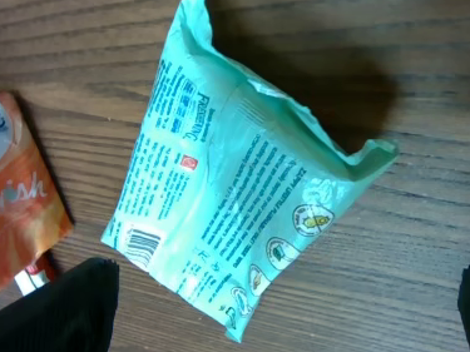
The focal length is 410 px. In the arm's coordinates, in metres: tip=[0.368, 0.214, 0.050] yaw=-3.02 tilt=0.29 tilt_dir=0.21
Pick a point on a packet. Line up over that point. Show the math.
Packet: pixel (242, 182)
Where the gripper would land: (315, 218)
Error right in the picture ≈ -0.025 m
Error up in the picture ≈ 0.003 m
Picture right, in the arm's axes = (cos(yaw), sin(yaw)) = (cos(-3.02), sin(-3.02)) = (-0.993, -0.121)
Picture up, in the arm's axes = (-sin(yaw), cos(yaw)) = (0.121, -0.993)
Move = error right × picture right + error up × picture up = -0.025 × (-0.993, -0.121) + 0.003 × (0.121, -0.993) = (0.025, 0.000) m
Goal = tip + move = (0.368, 0.214) + (0.025, 0.000) = (0.393, 0.214) m
Length of the move = √(0.025² + 0.000²) = 0.025 m
Lined up already (within 0.02 m)? 0.025 ≥ 0.02, so no
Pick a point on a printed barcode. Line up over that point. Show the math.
Printed barcode: pixel (142, 242)
Where the gripper would land: (315, 218)
Error right in the picture ≈ -0.076 m
Error up in the picture ≈ -0.041 m
Picture right, in the arm's axes = (cos(yaw), sin(yaw)) = (cos(-3.02), sin(-3.02)) = (-0.993, -0.121)
Picture up, in the arm's axes = (-sin(yaw), cos(yaw)) = (0.121, -0.993)
Move = error right × picture right + error up × picture up = -0.076 × (-0.993, -0.121) + (-0.041) × (0.121, -0.993) = (0.071, 0.050) m
Goal = tip + move = (0.368, 0.214) + (0.071, 0.050) = (0.439, 0.264) m
Length of the move = √(0.071² + 0.050²) = 0.087 m
Lined up already (within 0.02 m)? 0.087 ≥ 0.02, so no
